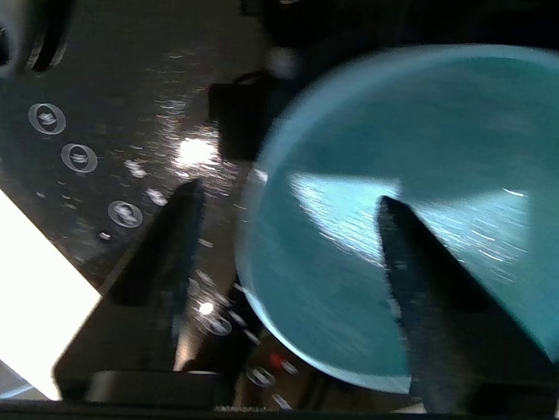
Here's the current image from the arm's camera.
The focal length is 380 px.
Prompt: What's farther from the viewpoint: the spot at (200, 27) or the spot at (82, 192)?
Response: The spot at (82, 192).

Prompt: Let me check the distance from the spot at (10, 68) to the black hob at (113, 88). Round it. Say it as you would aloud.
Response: Four centimetres.

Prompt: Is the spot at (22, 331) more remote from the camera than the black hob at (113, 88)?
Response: Yes.

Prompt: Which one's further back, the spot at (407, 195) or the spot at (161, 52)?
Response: The spot at (407, 195).

